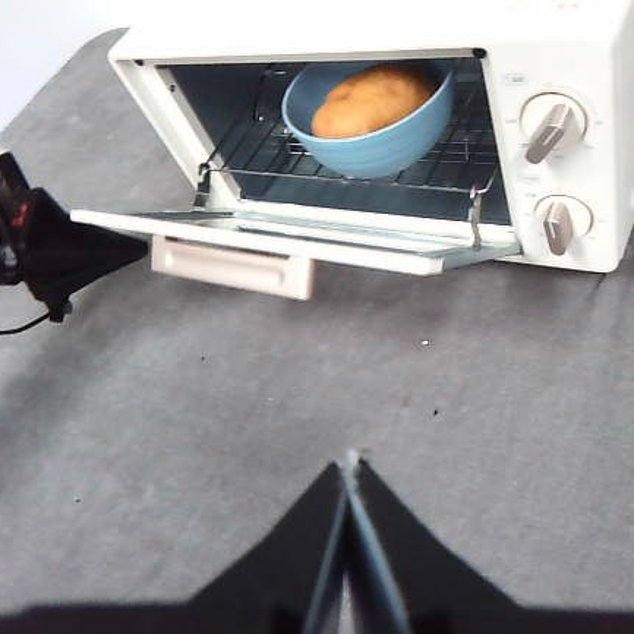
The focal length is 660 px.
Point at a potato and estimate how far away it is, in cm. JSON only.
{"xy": [371, 100], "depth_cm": 43.3}
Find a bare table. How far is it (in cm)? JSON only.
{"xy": [576, 412], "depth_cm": 43.4}
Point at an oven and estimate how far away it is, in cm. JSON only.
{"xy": [605, 132], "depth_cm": 36.4}
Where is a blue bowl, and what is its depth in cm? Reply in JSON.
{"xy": [369, 131], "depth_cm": 43.4}
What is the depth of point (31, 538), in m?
0.514
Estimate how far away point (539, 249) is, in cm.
46.4
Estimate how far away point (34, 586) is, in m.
0.487
